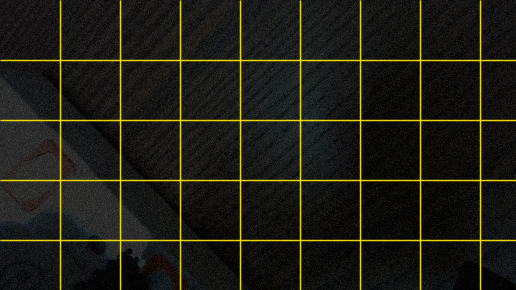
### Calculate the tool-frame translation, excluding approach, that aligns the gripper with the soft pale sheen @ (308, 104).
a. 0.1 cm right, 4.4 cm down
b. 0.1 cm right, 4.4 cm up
b

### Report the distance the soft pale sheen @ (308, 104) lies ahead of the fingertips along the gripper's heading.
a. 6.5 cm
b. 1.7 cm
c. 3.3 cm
c

